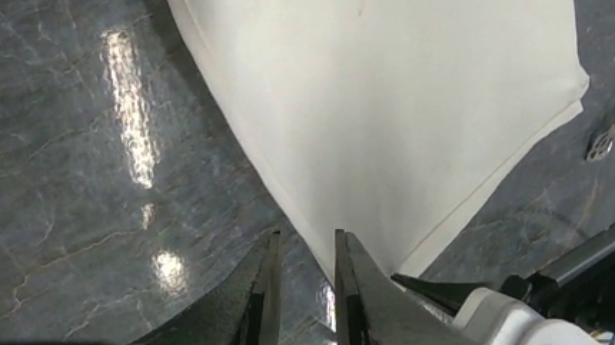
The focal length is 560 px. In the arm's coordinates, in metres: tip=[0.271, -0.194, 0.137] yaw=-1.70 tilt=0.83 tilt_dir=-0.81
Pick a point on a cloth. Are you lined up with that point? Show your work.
Cloth: pixel (376, 22)
Where the gripper would land if lowered straight down: (144, 154)
Error right in the picture ≈ 0.130 m
Error up in the picture ≈ 0.056 m
Picture right, in the arm's axes = (cos(yaw), sin(yaw)) = (cos(-1.70), sin(-1.70)) = (-0.129, -0.992)
Picture up, in the arm's axes = (-sin(yaw), cos(yaw)) = (0.992, -0.129)
Move = error right * picture right + error up * picture up = 0.130 * (-0.129, -0.992) + 0.056 * (0.992, -0.129) = (0.039, -0.136) m
Goal = tip + move = (0.271, -0.194) + (0.039, -0.136) = (0.310, -0.330) m
Distance to move = sqrt(0.039^2 + (-0.136)^2) = 0.141 m
Lined up (within 0.02 m)? 0.141 >= 0.02, so no
